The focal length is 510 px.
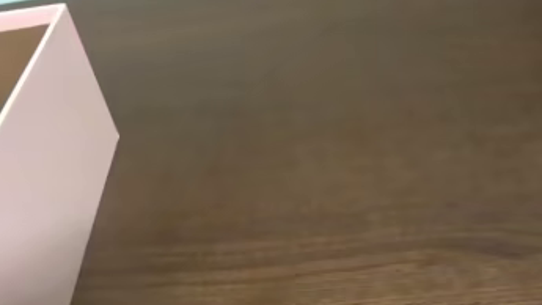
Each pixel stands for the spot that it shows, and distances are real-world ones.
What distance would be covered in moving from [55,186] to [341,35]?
27.9 centimetres

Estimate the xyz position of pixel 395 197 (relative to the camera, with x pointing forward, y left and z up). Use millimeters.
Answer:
(302, -72, -26)

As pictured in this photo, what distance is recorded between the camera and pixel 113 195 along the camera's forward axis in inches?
12.83

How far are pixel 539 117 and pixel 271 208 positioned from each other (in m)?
0.187

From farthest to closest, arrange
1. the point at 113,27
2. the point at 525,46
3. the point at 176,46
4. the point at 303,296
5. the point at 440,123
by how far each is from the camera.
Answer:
the point at 113,27
the point at 176,46
the point at 525,46
the point at 440,123
the point at 303,296

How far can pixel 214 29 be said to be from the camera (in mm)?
479

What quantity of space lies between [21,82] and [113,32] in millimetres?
275

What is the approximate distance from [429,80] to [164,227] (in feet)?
0.724

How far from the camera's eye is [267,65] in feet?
1.387

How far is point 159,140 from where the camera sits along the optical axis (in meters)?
0.364

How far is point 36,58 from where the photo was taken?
0.257 m

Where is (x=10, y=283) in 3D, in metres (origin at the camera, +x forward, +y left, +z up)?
(0.212, 0.113, -0.057)

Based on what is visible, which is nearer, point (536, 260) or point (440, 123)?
point (536, 260)

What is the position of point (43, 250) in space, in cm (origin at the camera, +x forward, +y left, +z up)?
(24.2, 11.2, -4.8)

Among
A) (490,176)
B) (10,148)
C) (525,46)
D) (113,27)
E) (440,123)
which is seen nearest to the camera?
(10,148)

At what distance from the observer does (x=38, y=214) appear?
0.794 ft

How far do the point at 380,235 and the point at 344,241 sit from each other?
2.0cm

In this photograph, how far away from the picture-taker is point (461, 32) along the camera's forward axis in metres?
0.430

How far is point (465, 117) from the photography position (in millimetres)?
350

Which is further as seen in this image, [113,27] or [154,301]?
[113,27]

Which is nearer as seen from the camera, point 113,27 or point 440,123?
point 440,123

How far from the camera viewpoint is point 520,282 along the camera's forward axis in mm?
253

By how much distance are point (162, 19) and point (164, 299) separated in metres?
0.326
